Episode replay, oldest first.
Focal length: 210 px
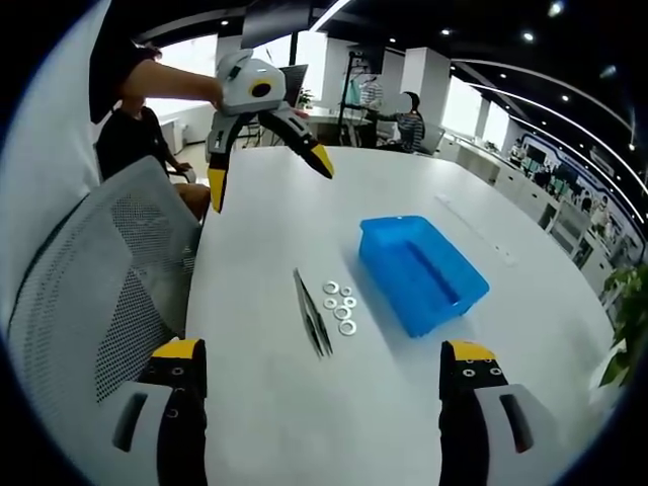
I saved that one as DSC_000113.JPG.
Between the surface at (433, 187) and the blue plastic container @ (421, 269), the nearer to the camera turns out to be the blue plastic container @ (421, 269).
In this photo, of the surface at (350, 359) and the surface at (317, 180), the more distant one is the surface at (317, 180).
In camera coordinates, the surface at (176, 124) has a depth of 277.3 cm.
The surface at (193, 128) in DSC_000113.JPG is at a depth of 324.1 cm.
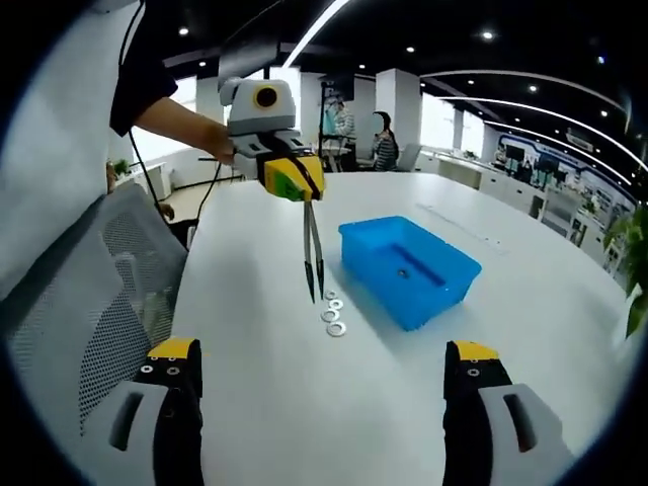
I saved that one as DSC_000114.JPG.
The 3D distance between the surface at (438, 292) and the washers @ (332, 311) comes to 11.3 cm.
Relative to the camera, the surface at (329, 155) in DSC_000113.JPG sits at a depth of 70.9 cm.
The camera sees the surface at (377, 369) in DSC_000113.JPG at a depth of 18.5 cm.
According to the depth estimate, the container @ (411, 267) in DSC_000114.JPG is 29.6 cm from the camera.
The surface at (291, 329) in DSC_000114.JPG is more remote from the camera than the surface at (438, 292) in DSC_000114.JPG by 2.7 cm.
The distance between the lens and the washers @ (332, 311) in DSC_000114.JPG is 22.6 cm.
